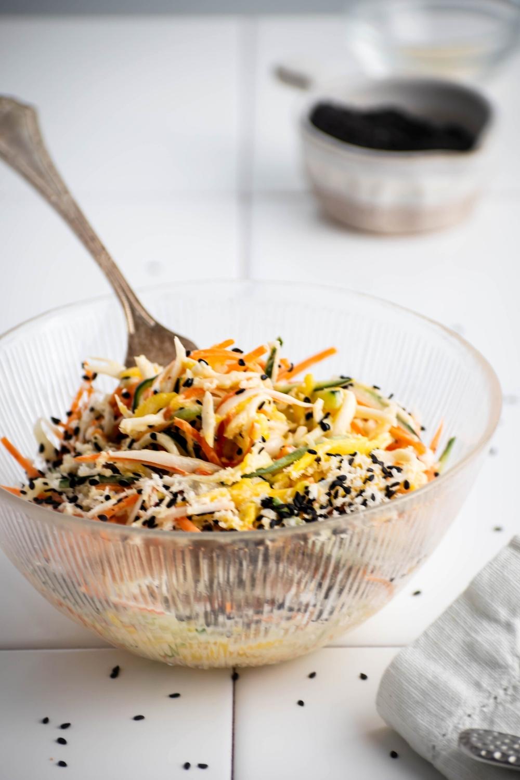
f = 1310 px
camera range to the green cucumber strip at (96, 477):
49.9 centimetres.
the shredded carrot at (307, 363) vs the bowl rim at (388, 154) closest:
The shredded carrot.
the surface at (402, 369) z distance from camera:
57.8 centimetres.
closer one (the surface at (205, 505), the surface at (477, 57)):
The surface at (205, 505).
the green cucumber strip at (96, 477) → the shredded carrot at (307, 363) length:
10.6 centimetres.
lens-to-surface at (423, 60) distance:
94.5 centimetres.
